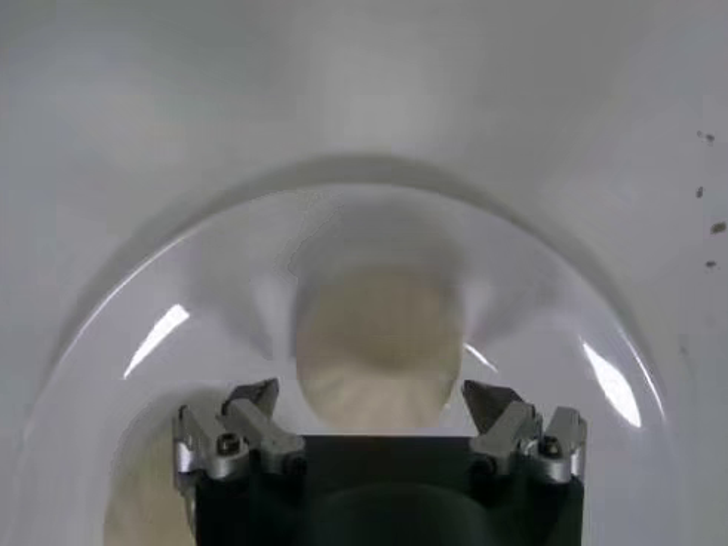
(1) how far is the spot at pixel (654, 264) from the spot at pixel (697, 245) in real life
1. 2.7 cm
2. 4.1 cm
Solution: 1
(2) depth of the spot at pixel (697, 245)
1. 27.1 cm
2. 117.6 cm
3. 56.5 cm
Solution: 1
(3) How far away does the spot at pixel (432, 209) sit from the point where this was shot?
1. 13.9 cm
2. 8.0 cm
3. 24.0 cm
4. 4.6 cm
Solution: 3
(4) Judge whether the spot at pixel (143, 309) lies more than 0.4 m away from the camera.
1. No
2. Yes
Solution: 1
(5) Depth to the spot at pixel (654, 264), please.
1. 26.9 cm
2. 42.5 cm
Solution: 1
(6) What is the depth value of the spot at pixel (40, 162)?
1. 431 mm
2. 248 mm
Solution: 2
